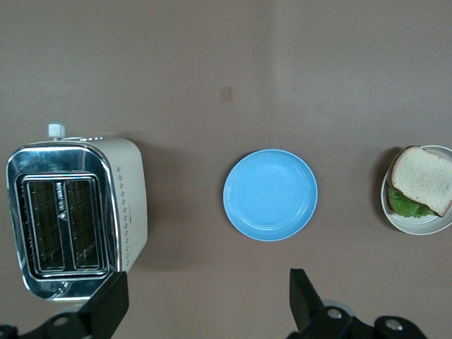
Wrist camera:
Pretend the robot grabs the plate near (270, 186) and brings it to the lettuce leaf. Does the gripper carry it left or right in the frame? -> right
what's the camera-frame offset from the toaster near (75, 188) to the lettuce leaf near (404, 206) (left/right, up/down, forward/back)? -> right: 60cm, then down: 5cm, then forward: 17cm
Does sliding the plate near (270, 186) across to the toaster bring it closer to the camera or take it farther from the camera? -> closer
Is the plate near (270, 186) broader than 40cm? -> no
